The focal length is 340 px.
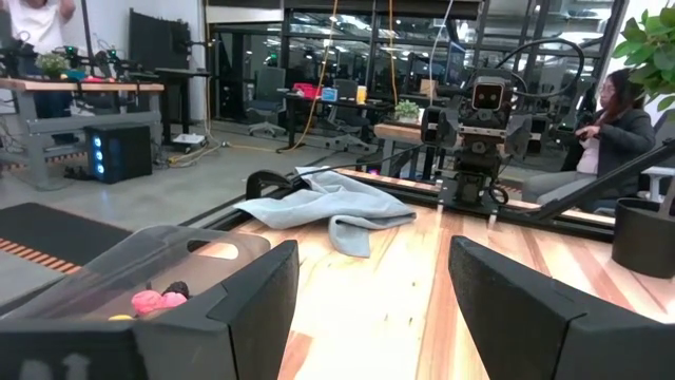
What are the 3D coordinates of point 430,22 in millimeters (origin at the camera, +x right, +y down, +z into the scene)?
(1147, -2181, 4337)

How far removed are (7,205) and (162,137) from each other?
1887 millimetres

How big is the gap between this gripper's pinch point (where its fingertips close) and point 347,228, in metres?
0.460

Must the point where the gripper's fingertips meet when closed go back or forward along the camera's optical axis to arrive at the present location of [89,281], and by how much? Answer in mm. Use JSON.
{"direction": "forward", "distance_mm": 202}

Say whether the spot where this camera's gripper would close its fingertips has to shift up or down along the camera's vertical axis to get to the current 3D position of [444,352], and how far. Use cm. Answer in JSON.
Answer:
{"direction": "down", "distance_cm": 14.2}

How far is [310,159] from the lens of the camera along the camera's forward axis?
4.615m

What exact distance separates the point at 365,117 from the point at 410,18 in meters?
1.390

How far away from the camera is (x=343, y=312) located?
388 mm

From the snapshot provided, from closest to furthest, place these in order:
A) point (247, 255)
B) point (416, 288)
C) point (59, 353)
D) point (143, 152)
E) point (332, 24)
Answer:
point (59, 353) → point (247, 255) → point (416, 288) → point (143, 152) → point (332, 24)

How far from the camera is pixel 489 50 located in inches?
159.02

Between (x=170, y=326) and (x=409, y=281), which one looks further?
(x=409, y=281)

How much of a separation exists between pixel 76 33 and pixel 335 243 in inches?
176.35

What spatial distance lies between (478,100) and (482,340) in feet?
1.832

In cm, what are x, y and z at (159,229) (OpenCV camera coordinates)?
(-19.1, 3.8, 35.9)

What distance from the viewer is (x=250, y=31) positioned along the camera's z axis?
17.405 feet

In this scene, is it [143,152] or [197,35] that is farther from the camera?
[197,35]

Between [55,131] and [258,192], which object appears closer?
[258,192]

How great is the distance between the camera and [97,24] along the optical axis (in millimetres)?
3733

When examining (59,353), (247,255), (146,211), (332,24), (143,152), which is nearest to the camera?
(59,353)

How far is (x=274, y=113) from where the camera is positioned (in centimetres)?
566.9

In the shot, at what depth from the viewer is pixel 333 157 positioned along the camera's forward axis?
4.722 m

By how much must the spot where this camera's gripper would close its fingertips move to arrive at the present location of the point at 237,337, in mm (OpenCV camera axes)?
(-28, 6, -49)

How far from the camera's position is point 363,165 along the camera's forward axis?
8.956ft

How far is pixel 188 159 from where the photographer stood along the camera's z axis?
406.8cm

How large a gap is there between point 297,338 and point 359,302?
9.5cm

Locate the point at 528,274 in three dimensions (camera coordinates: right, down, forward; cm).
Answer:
(4.3, 1.8, 7.7)

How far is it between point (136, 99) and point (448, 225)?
3.872m
